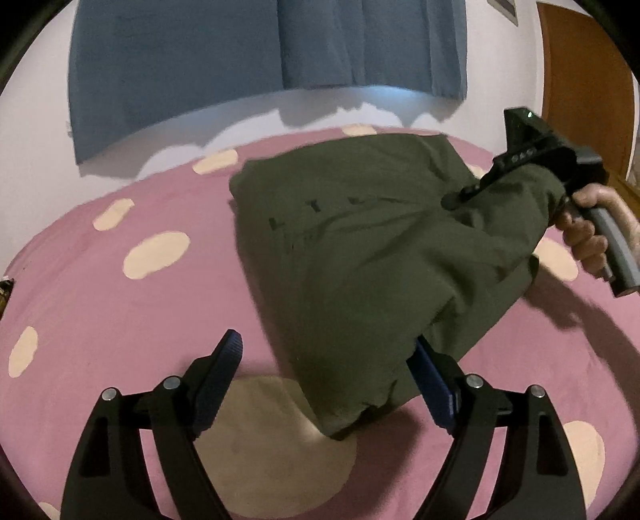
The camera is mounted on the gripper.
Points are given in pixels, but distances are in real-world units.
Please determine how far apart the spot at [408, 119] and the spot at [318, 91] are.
Approximately 0.42 m.
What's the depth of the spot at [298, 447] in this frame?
Approximately 0.11 m.
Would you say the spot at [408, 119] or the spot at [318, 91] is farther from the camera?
The spot at [408, 119].
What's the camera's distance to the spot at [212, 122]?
Approximately 0.60 m.
